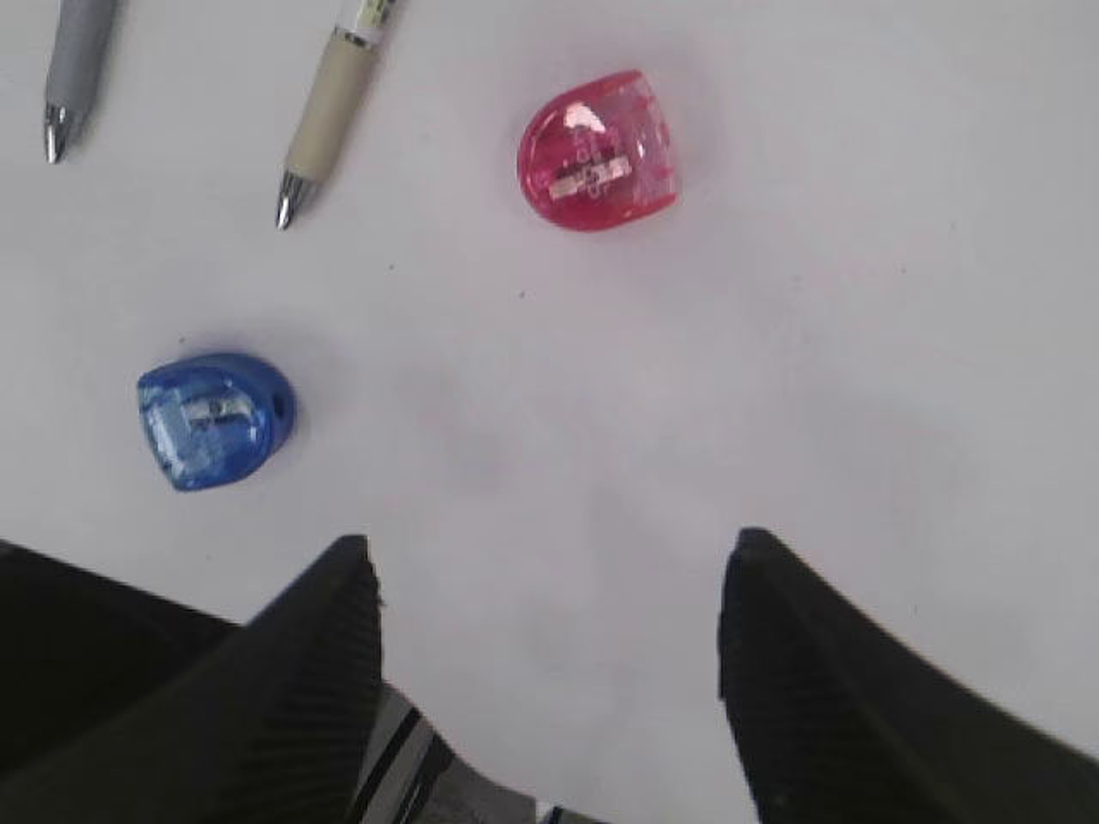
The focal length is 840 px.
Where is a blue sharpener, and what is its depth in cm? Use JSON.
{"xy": [215, 411], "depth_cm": 24.1}
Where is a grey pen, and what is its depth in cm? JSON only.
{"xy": [74, 81], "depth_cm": 22.9}
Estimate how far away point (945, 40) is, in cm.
22.3
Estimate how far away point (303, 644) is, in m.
0.088
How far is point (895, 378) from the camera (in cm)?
24.6
